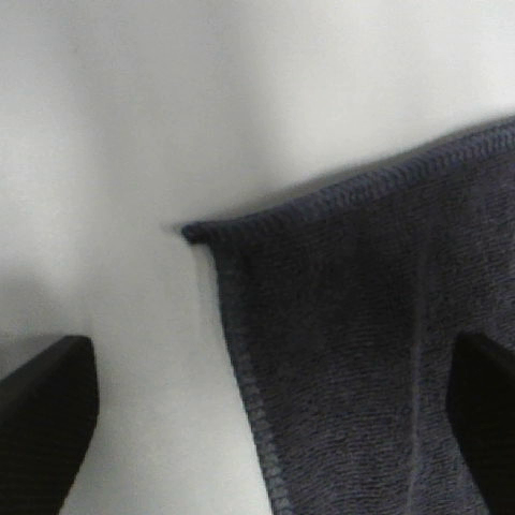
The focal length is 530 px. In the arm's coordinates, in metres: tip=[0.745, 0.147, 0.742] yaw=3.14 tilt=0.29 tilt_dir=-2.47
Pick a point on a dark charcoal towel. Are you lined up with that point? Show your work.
Dark charcoal towel: at (352, 283)
Where the gripper would land: (259, 351)
Offset right in the picture ~ 0.024 m
Offset up in the picture ~ 0.017 m
Picture right, in the arm's axes = (cos(yaw), sin(yaw)) = (cos(3.14), sin(3.14)) = (-1.000, 0.002)
Picture up, in the arm's axes = (-sin(yaw), cos(yaw)) = (-0.002, -1.000)
Move = offset right * picture right + offset up * picture up = 0.024 * (-1.000, 0.002) + 0.017 * (-0.002, -1.000) = (-0.024, -0.017) m
Goal = tip + move = (0.745, 0.147) + (-0.024, -0.017) = (0.721, 0.130) m
Distance to move = sqrt((-0.024)**2 + (-0.017)**2) = 0.029 m
Lined up (within 0.02 m)? 0.029 >= 0.02, so no
